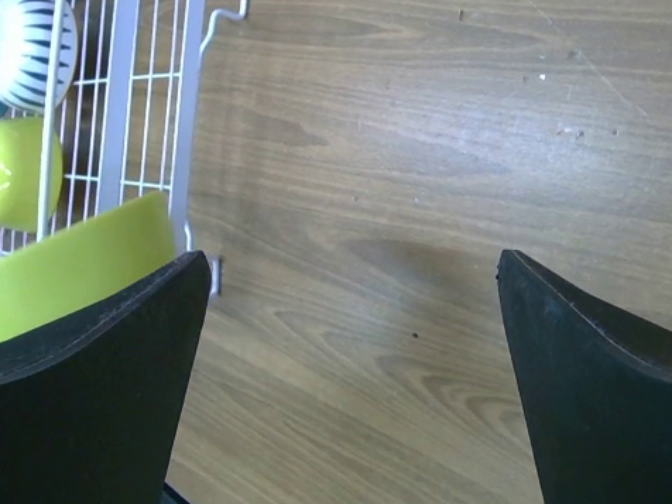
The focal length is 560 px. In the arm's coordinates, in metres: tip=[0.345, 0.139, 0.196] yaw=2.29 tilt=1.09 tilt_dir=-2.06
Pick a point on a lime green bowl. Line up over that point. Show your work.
Lime green bowl: at (92, 259)
Where the gripper would land: (552, 256)
Error right in the picture ~ -0.123 m
Error up in the picture ~ 0.002 m
Picture right, in the arm's axes = (cos(yaw), sin(yaw)) = (cos(2.29), sin(2.29)) = (-0.659, 0.752)
Picture up, in the arm's axes = (-sin(yaw), cos(yaw)) = (-0.752, -0.659)
Move = error right * picture right + error up * picture up = -0.123 * (-0.659, 0.752) + 0.002 * (-0.752, -0.659) = (0.080, -0.094) m
Target = tip + move = (0.345, 0.139) + (0.080, -0.094) = (0.425, 0.045) m
Distance to move = sqrt(0.080**2 + (-0.094)**2) = 0.123 m
Lined up already (within 0.02 m)? 0.123 >= 0.02, so no
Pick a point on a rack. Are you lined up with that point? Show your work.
Rack: at (110, 103)
Where the gripper would land: (552, 256)
Error right in the picture ~ -0.239 m
Error up in the picture ~ 0.099 m
Picture right, in the arm's axes = (cos(yaw), sin(yaw)) = (cos(2.29), sin(2.29)) = (-0.659, 0.752)
Picture up, in the arm's axes = (-sin(yaw), cos(yaw)) = (-0.752, -0.659)
Move = error right * picture right + error up * picture up = -0.239 * (-0.659, 0.752) + 0.099 * (-0.752, -0.659) = (0.083, -0.245) m
Target = tip + move = (0.345, 0.139) + (0.083, -0.245) = (0.428, -0.106) m
Distance to move = sqrt(0.083**2 + (-0.245)**2) = 0.259 m
Lined up (within 0.02 m)? 0.259 >= 0.02, so no
